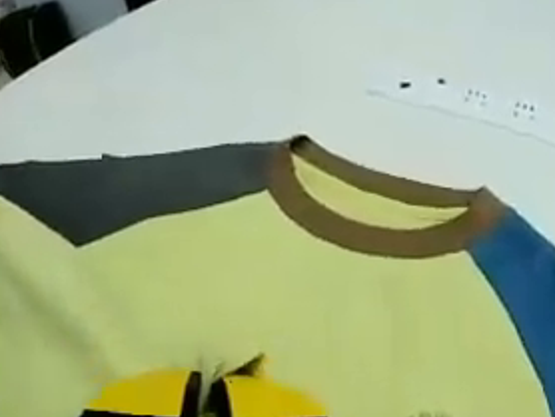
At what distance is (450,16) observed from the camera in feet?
1.422

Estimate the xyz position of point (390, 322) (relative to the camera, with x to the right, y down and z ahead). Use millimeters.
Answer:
(52, 50, 180)

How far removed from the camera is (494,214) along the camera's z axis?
21.4 cm

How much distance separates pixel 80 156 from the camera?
0.309m

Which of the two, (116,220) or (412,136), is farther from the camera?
(412,136)

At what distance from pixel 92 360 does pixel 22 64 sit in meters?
2.431

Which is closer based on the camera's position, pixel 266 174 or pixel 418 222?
pixel 418 222

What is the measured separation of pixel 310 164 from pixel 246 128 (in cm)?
6.9

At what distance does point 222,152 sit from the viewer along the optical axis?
0.285m

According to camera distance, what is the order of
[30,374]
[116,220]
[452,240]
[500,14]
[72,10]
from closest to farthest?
1. [30,374]
2. [452,240]
3. [116,220]
4. [500,14]
5. [72,10]

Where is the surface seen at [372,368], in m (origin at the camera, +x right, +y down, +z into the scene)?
(0.042, 0.066, 0.165)

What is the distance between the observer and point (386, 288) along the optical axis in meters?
0.193

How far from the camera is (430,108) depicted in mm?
299

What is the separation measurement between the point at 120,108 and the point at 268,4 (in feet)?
0.929

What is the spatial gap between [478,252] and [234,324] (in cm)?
12.6

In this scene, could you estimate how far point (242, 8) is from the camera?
523mm

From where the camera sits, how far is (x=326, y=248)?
0.702ft

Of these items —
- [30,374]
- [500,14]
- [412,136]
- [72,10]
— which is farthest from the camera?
[72,10]

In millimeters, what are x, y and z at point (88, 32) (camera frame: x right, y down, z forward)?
(-982, -947, 1950)

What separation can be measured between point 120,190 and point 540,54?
1.356 feet

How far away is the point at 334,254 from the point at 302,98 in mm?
160

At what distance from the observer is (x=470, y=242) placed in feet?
0.668

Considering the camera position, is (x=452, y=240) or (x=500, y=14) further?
(x=500, y=14)
